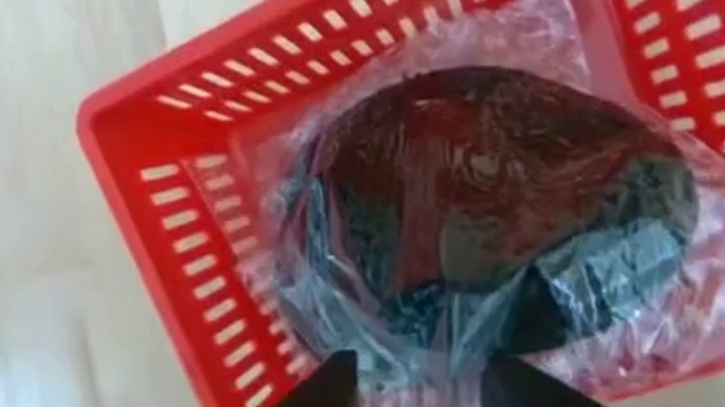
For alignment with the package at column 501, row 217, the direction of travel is right.
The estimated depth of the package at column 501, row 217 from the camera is 11.9cm.
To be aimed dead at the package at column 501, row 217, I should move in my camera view up.
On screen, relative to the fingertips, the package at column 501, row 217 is higher.
